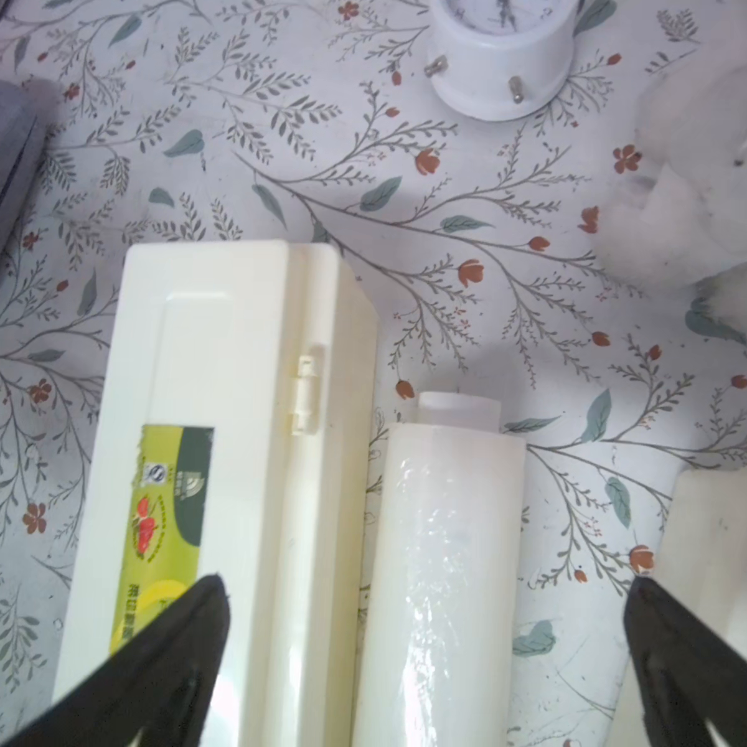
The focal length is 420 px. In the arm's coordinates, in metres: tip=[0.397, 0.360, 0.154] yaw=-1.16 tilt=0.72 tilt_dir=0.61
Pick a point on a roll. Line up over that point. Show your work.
Roll: pixel (442, 549)
Spot straight below the gripper: (462, 548)
Gap right in the picture ≈ -0.008 m
Gap up in the picture ≈ 0.000 m
Picture right, in the arm's axes = (cos(yaw), sin(yaw)) = (cos(-1.16), sin(-1.16)) = (0.399, -0.917)
Picture up, in the arm's axes = (-sin(yaw), cos(yaw)) = (0.917, 0.399)
Move = gap right × picture right + gap up × picture up = -0.008 × (0.399, -0.917) + 0.000 × (0.917, 0.399) = (-0.003, 0.007) m
Target = tip + move = (0.397, 0.360) + (-0.003, 0.007) = (0.394, 0.367) m
Length of the move = √((-0.003)² + 0.007²) = 0.008 m
Lined up before the move (within 0.02 m)? 0.008 < 0.02, so yes
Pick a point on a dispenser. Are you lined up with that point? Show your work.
Dispenser: pixel (235, 388)
Spot straight below the gripper: (462, 548)
Gap right in the picture ≈ -0.081 m
Gap up in the picture ≈ 0.056 m
Picture right, in the arm's axes = (cos(yaw), sin(yaw)) = (cos(-1.16), sin(-1.16)) = (0.399, -0.917)
Picture up, in the arm's axes = (-sin(yaw), cos(yaw)) = (0.917, 0.399)
Move = gap right × picture right + gap up × picture up = -0.081 × (0.399, -0.917) + 0.056 × (0.917, 0.399) = (0.019, 0.097) m
Target = tip + move = (0.397, 0.360) + (0.019, 0.097) = (0.416, 0.457) m
Length of the move = √(0.019² + 0.097²) = 0.099 m
Lined up (within 0.02 m)? 0.099 ≥ 0.02, so no
